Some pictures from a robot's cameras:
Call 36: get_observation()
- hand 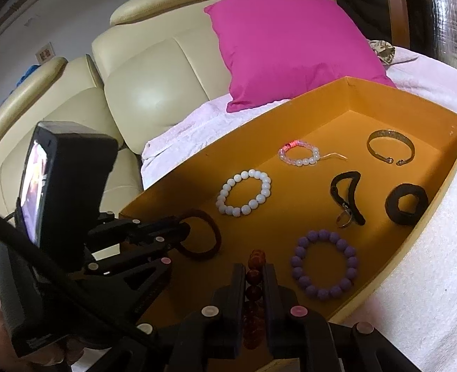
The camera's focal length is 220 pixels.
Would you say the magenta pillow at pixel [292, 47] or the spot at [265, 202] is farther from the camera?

the magenta pillow at pixel [292, 47]

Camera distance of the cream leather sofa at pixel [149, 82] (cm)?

~47.0 cm

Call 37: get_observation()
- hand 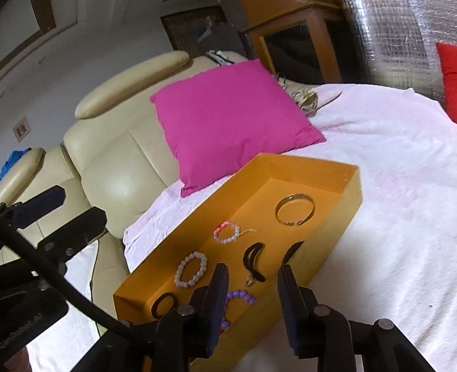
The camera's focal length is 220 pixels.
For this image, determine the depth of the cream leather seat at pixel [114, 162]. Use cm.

~59.6 cm

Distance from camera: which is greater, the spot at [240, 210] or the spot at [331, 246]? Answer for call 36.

the spot at [240, 210]

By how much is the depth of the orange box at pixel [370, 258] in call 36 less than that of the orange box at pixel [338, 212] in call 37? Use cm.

8.8 cm

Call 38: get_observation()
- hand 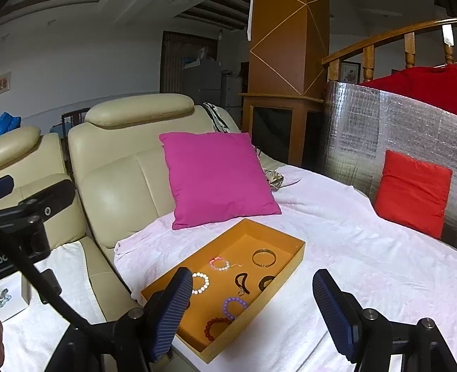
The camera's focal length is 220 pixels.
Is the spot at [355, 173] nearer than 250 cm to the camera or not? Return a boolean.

true

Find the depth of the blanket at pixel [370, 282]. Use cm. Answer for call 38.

~42.3 cm

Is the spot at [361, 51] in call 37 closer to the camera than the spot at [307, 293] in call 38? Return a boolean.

false

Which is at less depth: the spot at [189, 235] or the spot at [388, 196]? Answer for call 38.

the spot at [189, 235]

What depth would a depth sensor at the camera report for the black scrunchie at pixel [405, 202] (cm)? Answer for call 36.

~14.7 cm

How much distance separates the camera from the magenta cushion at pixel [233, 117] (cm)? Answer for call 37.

~51.6 cm

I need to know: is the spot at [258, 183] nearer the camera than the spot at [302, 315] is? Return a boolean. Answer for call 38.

false

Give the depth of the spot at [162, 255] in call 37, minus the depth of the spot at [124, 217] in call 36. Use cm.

10.5 cm

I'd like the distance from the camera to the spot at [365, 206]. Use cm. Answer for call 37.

~26.6 cm

